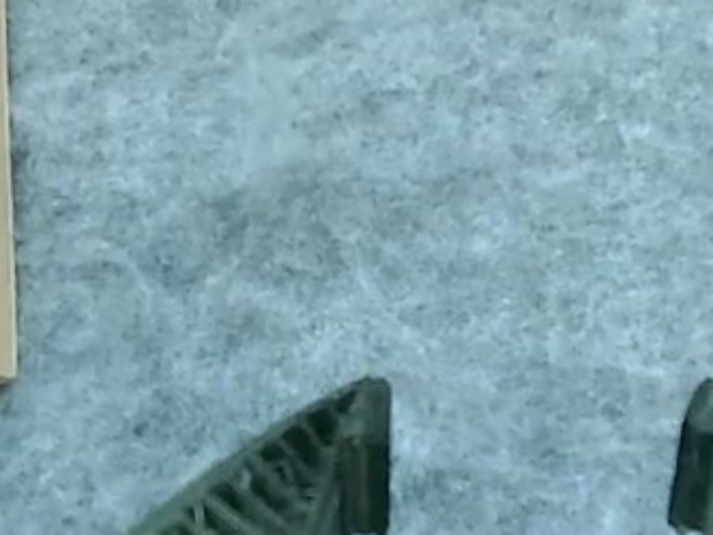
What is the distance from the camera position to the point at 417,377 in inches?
6.20

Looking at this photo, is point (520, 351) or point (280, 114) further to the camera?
point (280, 114)

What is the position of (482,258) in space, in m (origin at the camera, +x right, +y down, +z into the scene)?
(0.021, -0.001, 0.160)

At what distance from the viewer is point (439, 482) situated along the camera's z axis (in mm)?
152

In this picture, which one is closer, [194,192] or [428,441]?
[428,441]

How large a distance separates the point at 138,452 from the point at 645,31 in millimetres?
113

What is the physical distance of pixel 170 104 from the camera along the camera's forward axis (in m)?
0.186

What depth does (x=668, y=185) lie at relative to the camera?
6.12 inches

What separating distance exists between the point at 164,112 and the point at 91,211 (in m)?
0.023

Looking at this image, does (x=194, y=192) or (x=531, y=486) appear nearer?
(x=531, y=486)

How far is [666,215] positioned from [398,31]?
0.198 ft

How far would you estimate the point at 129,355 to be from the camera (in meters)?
0.173

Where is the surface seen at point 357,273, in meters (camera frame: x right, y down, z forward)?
(0.000, 0.001, 0.166)

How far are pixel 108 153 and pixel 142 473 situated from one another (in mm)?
60

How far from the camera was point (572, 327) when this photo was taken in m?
0.153

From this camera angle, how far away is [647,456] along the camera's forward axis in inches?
5.69

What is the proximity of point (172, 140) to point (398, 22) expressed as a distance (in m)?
0.047

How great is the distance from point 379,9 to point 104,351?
0.079 metres

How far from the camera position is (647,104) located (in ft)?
0.527

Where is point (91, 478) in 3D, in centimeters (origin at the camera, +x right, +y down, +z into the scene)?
(-4.4, 3.5, 16.8)

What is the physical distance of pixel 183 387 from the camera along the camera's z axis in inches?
6.62
